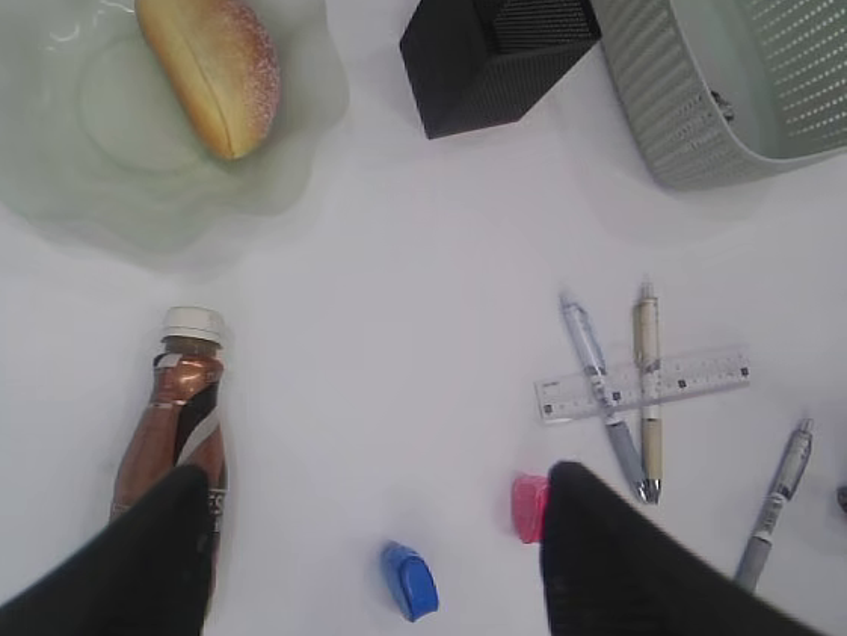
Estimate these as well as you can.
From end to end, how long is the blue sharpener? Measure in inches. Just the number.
1.8
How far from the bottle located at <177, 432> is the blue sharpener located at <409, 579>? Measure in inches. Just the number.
5.9
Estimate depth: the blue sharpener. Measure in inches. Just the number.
16.2
